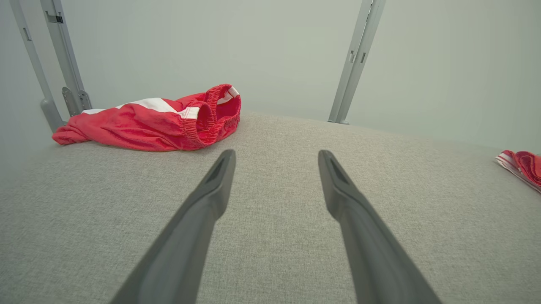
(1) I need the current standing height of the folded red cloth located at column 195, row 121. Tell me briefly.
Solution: It's 6.1 cm tall.
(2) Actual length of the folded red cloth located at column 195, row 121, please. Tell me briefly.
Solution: Looks like 28.2 cm.
